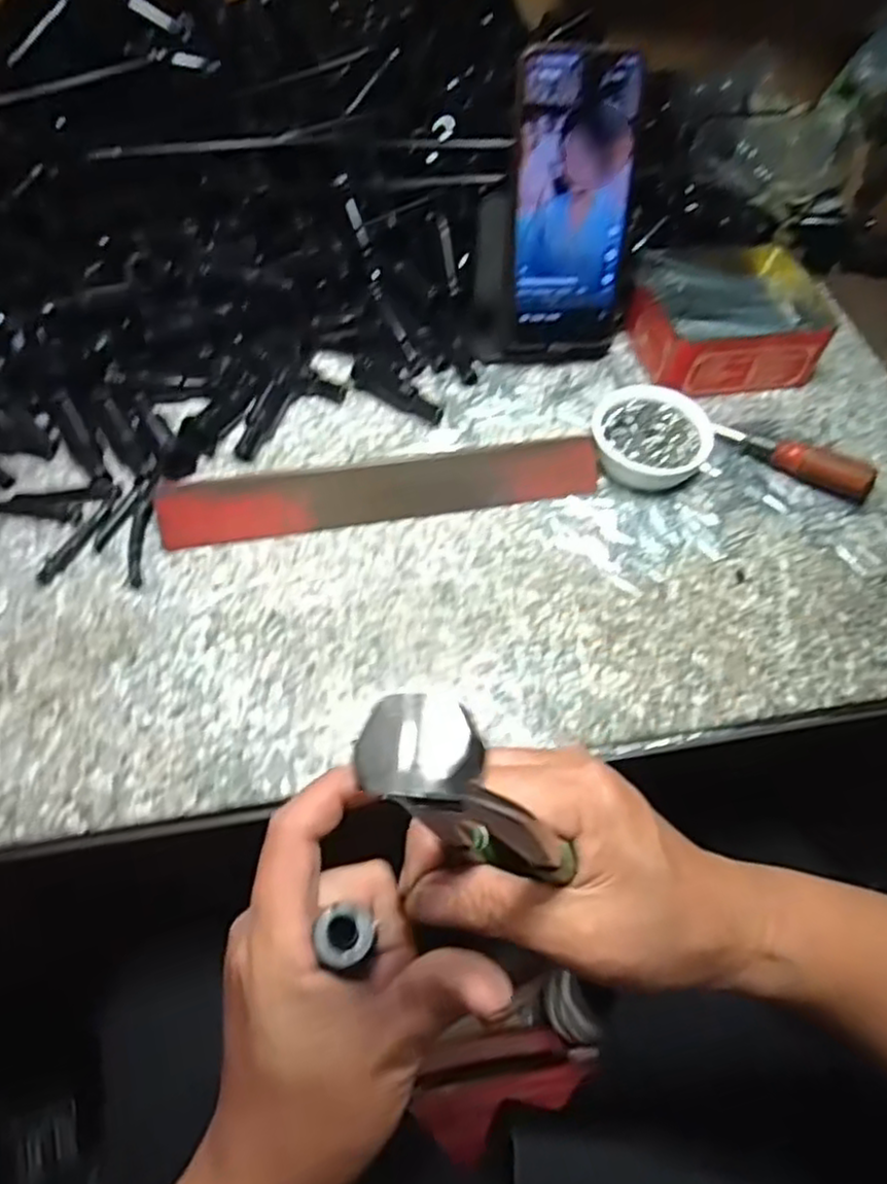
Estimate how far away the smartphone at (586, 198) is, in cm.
46.6
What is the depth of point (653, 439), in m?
0.455
